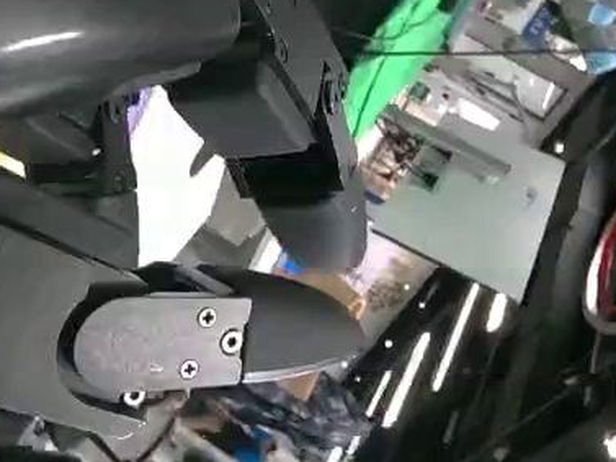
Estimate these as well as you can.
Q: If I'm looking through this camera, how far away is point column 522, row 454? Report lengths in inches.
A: 162.2
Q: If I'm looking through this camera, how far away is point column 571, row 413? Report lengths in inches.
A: 151.9
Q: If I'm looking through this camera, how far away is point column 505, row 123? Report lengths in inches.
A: 215.0
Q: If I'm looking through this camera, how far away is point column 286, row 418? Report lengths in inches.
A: 74.2
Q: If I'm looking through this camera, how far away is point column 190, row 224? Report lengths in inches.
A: 33.3
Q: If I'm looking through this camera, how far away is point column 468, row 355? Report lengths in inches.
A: 208.3
